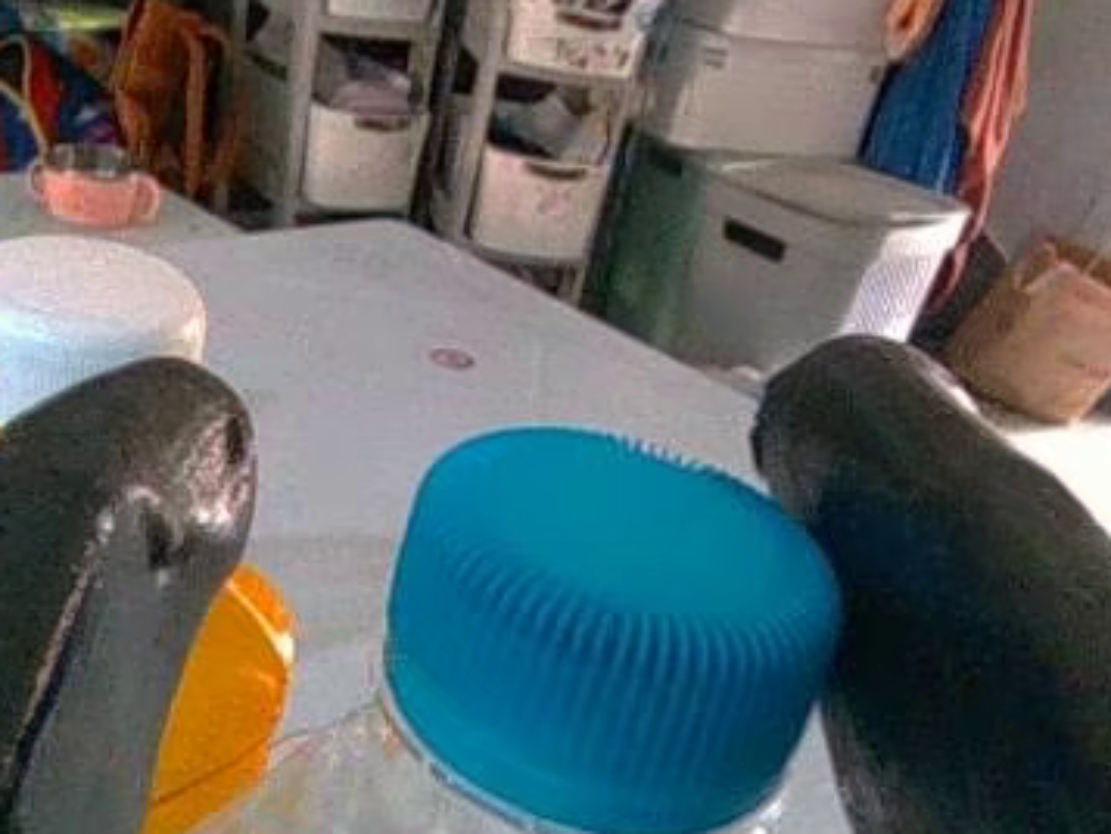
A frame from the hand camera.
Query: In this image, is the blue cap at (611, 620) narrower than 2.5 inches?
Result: yes
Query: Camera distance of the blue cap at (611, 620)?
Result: about 7.7 centimetres
